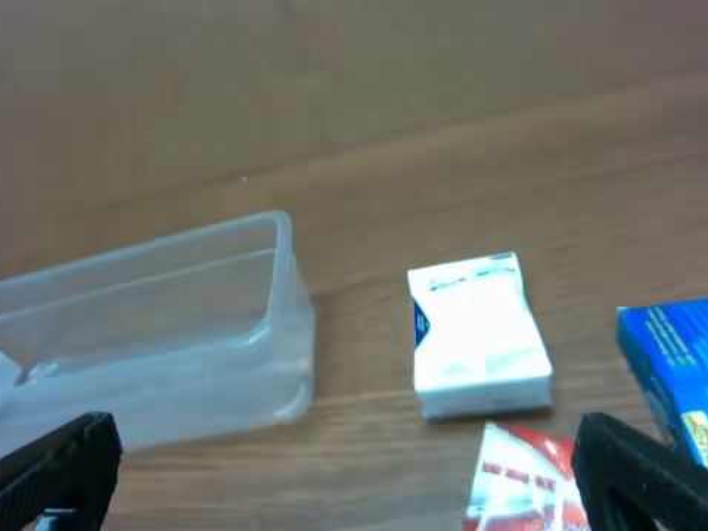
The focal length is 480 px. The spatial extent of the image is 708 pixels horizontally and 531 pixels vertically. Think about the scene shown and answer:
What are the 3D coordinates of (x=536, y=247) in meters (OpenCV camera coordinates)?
(0.151, -0.015, 0.403)

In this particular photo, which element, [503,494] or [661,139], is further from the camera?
[661,139]

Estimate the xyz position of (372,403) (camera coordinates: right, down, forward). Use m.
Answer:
(0.013, 0.096, 0.334)

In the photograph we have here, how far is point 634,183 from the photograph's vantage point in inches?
16.78

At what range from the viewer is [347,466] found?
0.304m

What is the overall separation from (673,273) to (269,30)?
0.467 meters

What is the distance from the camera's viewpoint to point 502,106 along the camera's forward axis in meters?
0.585

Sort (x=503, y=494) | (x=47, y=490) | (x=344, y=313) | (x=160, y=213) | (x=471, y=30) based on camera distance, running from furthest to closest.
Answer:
(x=160, y=213), (x=471, y=30), (x=344, y=313), (x=503, y=494), (x=47, y=490)

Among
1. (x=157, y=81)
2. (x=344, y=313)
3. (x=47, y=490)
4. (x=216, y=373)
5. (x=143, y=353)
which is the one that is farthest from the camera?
(x=157, y=81)

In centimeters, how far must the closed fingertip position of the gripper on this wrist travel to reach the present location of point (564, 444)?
19.8

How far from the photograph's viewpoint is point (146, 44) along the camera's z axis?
1.811 feet

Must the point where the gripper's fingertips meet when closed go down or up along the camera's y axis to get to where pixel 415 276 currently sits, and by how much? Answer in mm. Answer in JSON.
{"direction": "up", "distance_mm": 26}

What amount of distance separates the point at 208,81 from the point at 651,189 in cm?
48.9

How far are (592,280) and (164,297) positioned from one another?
1.151ft

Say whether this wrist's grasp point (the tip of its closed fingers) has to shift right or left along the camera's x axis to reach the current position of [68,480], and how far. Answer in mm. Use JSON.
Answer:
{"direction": "left", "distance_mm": 45}

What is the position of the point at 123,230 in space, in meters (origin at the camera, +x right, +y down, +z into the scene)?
(-0.312, -0.047, 0.635)

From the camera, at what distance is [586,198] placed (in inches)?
16.98

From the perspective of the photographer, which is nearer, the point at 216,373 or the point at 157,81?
the point at 216,373

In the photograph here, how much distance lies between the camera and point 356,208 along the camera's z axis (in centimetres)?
51.8

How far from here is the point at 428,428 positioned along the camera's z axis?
309 mm

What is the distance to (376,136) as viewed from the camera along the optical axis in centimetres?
61.5

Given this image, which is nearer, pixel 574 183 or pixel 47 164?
pixel 574 183

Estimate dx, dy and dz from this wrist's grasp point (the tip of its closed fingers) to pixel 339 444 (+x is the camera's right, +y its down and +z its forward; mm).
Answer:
(-6, 84, 222)

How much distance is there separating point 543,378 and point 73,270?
37.2cm

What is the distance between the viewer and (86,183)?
0.676 metres

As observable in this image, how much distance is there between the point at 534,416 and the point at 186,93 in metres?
0.531

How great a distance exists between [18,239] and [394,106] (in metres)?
0.599
